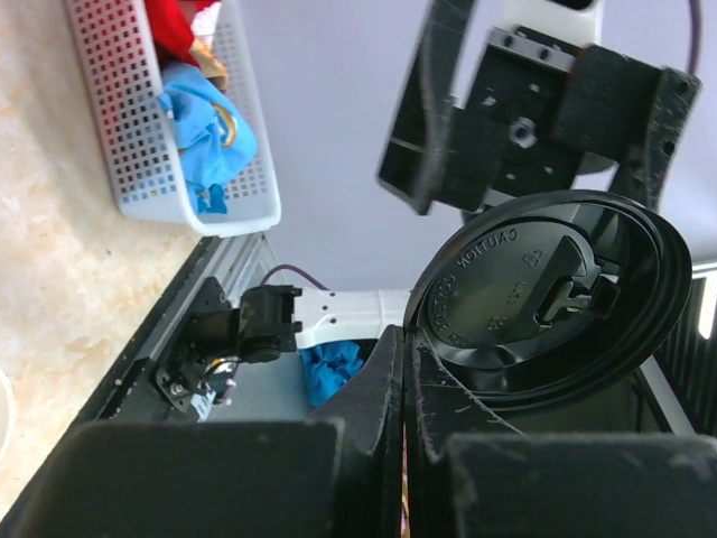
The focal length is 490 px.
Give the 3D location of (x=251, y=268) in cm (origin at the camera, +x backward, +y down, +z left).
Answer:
(-86.3, -0.1, 18.4)

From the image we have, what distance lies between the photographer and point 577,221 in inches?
5.86

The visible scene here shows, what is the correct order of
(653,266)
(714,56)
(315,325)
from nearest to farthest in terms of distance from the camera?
(653,266) < (315,325) < (714,56)

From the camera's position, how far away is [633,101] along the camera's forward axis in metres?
0.24

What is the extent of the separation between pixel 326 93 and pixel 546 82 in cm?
56.4

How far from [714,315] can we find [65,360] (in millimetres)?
3989

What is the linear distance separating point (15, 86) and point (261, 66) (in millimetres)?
367

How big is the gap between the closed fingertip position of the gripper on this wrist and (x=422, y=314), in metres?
0.009

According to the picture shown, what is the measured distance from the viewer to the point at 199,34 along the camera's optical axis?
1.860 ft

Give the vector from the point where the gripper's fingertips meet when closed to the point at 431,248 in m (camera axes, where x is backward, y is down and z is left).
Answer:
(-0.765, -0.059, -0.126)

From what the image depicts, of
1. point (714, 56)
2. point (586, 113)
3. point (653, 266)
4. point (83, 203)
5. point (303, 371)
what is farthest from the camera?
point (303, 371)

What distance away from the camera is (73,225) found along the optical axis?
0.50 meters

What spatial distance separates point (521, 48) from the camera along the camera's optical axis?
0.25 metres

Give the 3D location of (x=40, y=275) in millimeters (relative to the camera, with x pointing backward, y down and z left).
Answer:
(-455, 5, 281)

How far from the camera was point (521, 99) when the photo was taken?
26.1 cm

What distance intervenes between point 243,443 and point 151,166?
54.2 centimetres

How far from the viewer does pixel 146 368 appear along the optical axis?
1.836 ft

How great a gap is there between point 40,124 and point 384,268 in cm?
60.1

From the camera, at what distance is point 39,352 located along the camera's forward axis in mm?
442

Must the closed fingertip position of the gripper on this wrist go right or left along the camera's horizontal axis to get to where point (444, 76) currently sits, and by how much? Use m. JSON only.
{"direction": "right", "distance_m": 0.025}

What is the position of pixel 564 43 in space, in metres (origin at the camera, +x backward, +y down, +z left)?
(-0.249, -0.121, -0.110)

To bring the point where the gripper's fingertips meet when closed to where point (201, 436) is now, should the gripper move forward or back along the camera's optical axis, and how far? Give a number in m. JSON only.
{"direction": "back", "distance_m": 0.115}

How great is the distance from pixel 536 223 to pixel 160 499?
13.8 centimetres

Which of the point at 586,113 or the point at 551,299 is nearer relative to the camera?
the point at 551,299

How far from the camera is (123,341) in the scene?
0.54 metres

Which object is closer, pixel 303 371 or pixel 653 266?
pixel 653 266

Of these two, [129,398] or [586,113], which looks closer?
[586,113]
